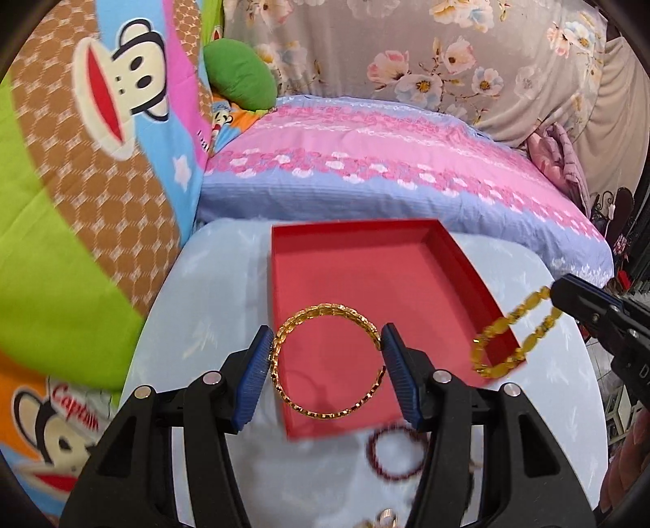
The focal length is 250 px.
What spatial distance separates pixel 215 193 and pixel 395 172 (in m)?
0.349

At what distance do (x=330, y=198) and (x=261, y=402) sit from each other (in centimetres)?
32.6

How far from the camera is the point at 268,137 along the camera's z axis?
1.830 feet

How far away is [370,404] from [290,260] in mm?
204

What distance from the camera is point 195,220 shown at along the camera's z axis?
0.426 meters

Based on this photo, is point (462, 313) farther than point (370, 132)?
No

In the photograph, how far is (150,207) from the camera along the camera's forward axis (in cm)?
25.6

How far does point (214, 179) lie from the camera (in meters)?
0.407

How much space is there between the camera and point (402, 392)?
3.22 inches

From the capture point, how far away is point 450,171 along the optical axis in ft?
1.690

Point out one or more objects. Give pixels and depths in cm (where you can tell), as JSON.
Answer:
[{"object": "dark red bead bracelet", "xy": [396, 454]}, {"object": "gold chain bangle", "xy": [325, 414]}, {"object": "red box", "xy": [377, 276], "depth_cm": 31.8}, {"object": "pale blue table", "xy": [211, 325], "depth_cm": 25.5}]

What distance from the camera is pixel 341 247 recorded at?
346 millimetres

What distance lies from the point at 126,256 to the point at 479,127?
1.376 m

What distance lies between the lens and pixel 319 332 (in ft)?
0.850

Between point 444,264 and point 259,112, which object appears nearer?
point 444,264

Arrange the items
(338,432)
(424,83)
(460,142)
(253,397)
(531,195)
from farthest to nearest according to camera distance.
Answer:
(424,83) > (460,142) > (531,195) > (338,432) > (253,397)

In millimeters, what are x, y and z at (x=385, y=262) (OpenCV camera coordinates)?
(83, -2, 337)

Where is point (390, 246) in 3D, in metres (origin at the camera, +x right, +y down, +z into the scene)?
(0.096, -0.026, 0.359)
